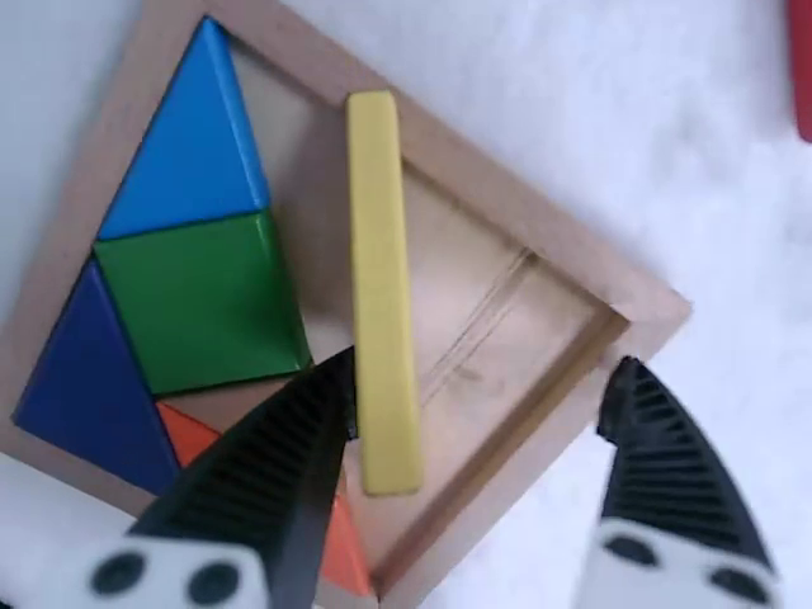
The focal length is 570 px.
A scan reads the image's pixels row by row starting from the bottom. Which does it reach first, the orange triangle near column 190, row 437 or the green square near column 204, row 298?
the orange triangle
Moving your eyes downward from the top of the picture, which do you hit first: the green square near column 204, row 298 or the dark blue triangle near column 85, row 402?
the green square
